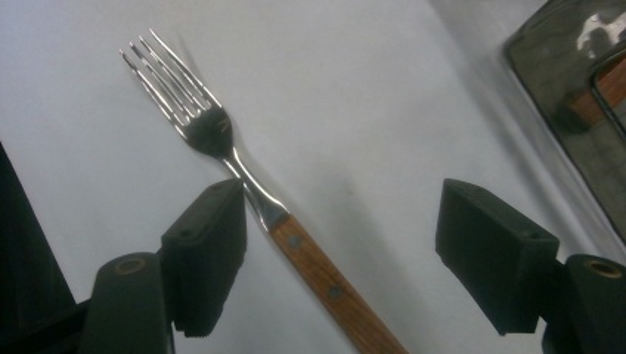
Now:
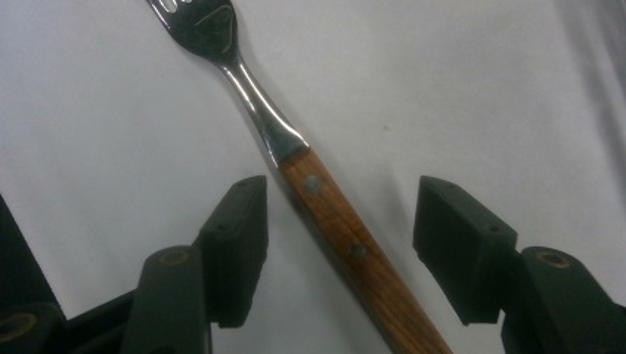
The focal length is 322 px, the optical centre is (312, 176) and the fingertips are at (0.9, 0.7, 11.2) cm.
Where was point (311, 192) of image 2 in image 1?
[293, 248]
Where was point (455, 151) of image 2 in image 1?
[407, 204]
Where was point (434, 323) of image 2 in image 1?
[407, 349]
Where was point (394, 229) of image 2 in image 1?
[366, 272]
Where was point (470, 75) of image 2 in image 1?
[410, 146]
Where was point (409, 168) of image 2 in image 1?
[371, 222]
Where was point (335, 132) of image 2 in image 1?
[311, 199]
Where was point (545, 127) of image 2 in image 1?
[476, 179]
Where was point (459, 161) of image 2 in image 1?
[412, 212]
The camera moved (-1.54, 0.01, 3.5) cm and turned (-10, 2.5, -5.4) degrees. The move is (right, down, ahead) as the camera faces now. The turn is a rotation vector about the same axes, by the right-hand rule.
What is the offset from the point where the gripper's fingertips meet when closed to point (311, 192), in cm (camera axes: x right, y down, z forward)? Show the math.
Match in image 1: (293, 248)
Lens distortion: small
With the camera's turn undone = (293, 248) rotated by (10, -2.5, 5.4) degrees = (275, 188)
Shift in x = 275 - 311 = -36 px
Pixels from centre = 275 - 312 = -37 px
Depth = (focal length × move right - pixels from centre × move ahead) / shift = (322 × (-1.54) - (-37) × 3.5) / (-36) = (-495.88 - (-129.5)) / (-36) = -366.38 / (-36) = 10.2 cm
Right of the camera = (x - centre x) × depth / focal length = (311 - 312) × 10.2 / 322 = 0.0 cm
Down from the camera = (y - centre y) × depth / focal length = (192 - 176) × 10.2 / 322 = 0.5 cm
Offset = (right, down, depth) - fingertips = (0.0, 0.5, 10.2) - (0.9, 0.7, 11.2) = (-0.9, -0.2, -1.0) cm
If I closed now, would that point be between the fingertips? yes
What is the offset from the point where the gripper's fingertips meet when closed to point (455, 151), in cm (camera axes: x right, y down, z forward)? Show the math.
Match in image 1: (407, 204)
Lens distortion: small
With the camera's turn undone = (407, 204) rotated by (10, -2.5, 5.4) degrees = (391, 156)
Shift in x = 391 - 455 = -64 px
Pixels from centre = 391 - 312 = 79 px
Depth = (focal length × move right - pixels from centre × move ahead) / shift = (322 × (-1.54) - 79 × 3.5) / (-64) = (-495.88 - 276.5) / (-64) = -772.38 / (-64) = 12.1 cm
Right of the camera = (x - centre x) × depth / focal length = (455 - 312) × 12.1 / 322 = 5.4 cm
Down from the camera = (y - centre y) × depth / focal length = (151 - 176) × 12.1 / 322 = -0.9 cm
Offset = (right, down, depth) - fingertips = (5.4, -0.9, 12.1) - (0.9, 0.7, 11.2) = (4.5, -1.6, 0.9) cm
If I closed now, would that point be between the fingertips? maybe
